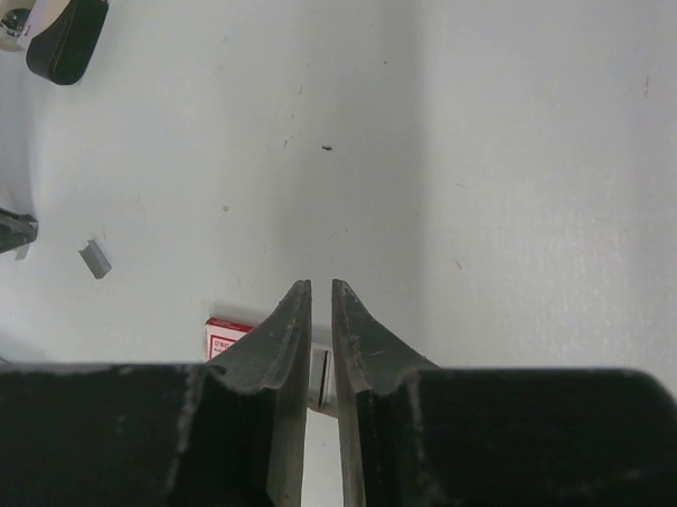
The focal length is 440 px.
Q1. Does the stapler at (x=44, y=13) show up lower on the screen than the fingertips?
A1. no

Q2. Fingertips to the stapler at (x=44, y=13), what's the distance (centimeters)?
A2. 28.7 cm

